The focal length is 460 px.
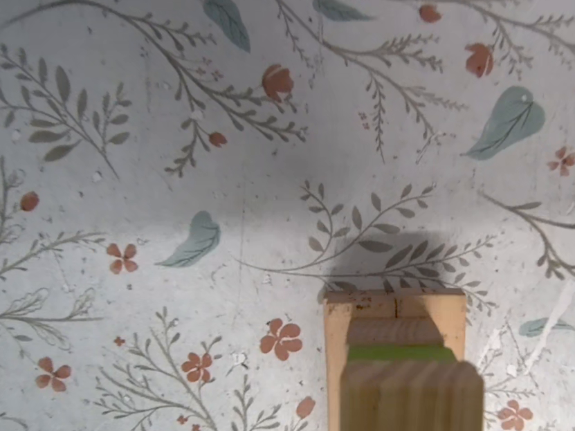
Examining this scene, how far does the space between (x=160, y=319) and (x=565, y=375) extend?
0.171 m

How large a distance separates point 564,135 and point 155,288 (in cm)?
17.3

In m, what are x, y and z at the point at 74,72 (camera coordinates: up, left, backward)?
(0.047, 0.074, -0.205)

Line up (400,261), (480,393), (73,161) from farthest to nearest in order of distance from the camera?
(73,161), (400,261), (480,393)

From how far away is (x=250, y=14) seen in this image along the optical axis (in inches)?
7.62

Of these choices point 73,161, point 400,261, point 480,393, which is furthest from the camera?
point 73,161

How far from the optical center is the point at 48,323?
210 millimetres

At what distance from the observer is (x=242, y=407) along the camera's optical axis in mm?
197

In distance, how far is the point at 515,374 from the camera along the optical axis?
177 millimetres

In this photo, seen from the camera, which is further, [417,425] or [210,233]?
[210,233]

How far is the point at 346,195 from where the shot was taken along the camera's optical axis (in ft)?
0.618

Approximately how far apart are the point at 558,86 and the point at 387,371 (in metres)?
0.143

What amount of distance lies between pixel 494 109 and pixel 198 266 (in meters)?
0.130

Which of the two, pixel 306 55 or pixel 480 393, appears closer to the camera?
pixel 480 393

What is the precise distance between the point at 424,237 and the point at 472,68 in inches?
2.49

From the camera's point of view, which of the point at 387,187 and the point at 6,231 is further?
the point at 6,231

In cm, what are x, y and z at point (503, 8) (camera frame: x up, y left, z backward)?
(7.3, -8.3, -17.7)

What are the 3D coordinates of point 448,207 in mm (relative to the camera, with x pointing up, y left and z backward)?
(3, -65, -181)

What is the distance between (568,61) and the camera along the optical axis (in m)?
0.172

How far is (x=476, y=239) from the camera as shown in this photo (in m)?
0.179

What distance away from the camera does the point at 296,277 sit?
192 mm

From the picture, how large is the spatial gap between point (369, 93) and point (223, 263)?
8.5cm

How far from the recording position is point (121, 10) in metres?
0.202
